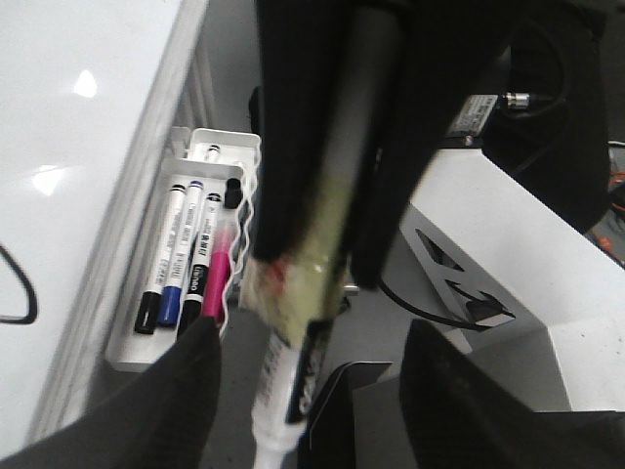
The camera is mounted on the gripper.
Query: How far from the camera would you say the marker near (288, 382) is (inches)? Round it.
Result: 5 in.
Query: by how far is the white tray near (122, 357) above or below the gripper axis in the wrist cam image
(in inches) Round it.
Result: Down by 6 in.
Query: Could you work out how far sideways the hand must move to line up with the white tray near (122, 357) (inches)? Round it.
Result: Left by 6 in.
